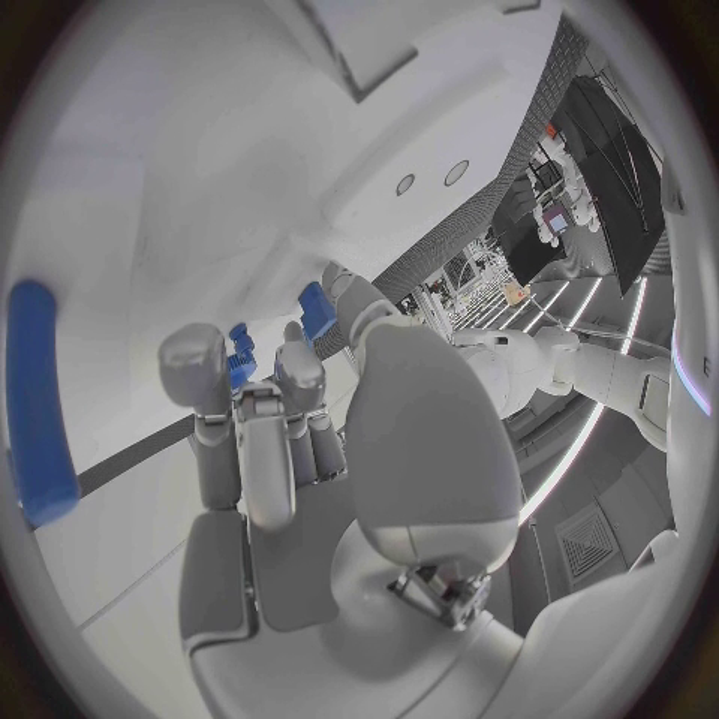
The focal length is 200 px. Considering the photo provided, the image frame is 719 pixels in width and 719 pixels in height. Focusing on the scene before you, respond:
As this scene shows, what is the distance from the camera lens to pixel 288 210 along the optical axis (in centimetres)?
7.6

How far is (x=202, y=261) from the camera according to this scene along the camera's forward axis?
0.215 feet

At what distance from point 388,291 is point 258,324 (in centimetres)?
30.2

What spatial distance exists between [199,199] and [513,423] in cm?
446.4

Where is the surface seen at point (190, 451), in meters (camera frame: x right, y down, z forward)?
(-0.757, 0.341, 0.729)

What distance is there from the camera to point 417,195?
0.113 metres

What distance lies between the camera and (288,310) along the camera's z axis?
15.7 centimetres

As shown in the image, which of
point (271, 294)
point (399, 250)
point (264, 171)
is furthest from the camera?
point (399, 250)

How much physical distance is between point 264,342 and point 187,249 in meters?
0.133

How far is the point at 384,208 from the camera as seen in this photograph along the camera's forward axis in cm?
10.9

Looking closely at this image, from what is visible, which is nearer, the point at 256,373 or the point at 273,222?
the point at 273,222

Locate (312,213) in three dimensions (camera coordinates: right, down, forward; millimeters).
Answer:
(-20, -57, 86)

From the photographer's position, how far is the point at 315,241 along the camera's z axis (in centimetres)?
10.6

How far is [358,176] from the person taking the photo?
79mm

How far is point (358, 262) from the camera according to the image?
0.545 ft

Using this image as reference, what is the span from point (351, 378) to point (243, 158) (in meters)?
1.353

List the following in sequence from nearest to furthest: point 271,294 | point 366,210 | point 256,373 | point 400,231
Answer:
point 366,210, point 271,294, point 400,231, point 256,373

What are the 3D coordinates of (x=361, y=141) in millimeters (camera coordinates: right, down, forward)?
(3, -71, 64)

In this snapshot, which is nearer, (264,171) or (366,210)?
(264,171)

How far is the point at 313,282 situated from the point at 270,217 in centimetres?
6.3

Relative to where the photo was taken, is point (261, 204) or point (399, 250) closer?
point (261, 204)

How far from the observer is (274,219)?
0.248 ft
